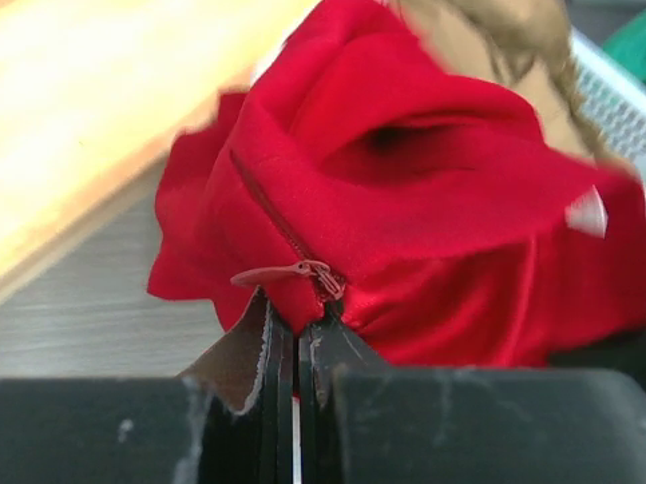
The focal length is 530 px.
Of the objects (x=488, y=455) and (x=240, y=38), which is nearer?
(x=488, y=455)

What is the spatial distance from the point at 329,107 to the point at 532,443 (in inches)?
6.16

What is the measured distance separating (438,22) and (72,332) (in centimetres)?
39.3

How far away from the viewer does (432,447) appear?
0.106 feet

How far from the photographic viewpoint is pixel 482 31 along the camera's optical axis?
459 millimetres

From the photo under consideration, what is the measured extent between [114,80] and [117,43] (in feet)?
0.132

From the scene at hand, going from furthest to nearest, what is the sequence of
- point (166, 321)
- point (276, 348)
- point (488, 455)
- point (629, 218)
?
1. point (166, 321)
2. point (629, 218)
3. point (276, 348)
4. point (488, 455)

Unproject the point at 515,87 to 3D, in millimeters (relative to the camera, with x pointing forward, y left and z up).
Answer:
(412, -151, 121)

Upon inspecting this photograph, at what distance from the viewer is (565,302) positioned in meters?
0.262

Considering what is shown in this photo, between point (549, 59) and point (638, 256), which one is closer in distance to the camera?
point (638, 256)

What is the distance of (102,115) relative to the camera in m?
0.454

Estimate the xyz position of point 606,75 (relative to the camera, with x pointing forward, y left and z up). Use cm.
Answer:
(46.6, -25.2, 14.8)

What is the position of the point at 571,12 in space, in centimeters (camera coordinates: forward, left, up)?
(61.7, -29.4, 27.1)

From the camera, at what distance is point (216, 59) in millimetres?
493

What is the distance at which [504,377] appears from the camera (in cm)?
3.6

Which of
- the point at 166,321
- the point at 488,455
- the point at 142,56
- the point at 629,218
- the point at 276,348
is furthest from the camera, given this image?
the point at 142,56

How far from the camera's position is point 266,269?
5.07 inches

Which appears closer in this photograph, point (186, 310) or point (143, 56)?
point (186, 310)

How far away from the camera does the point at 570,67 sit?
46.4 cm

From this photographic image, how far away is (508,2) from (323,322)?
435 millimetres

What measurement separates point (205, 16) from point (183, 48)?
4.4 cm

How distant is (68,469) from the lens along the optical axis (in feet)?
0.101

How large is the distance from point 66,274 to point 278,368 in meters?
0.387
